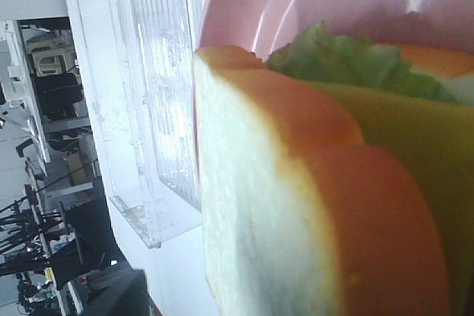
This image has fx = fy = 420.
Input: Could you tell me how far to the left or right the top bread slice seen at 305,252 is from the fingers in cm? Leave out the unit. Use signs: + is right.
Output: +1.0
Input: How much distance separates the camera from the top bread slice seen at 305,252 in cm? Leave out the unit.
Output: 6.8
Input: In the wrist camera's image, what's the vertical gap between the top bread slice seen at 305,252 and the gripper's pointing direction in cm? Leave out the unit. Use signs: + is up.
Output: +3.7
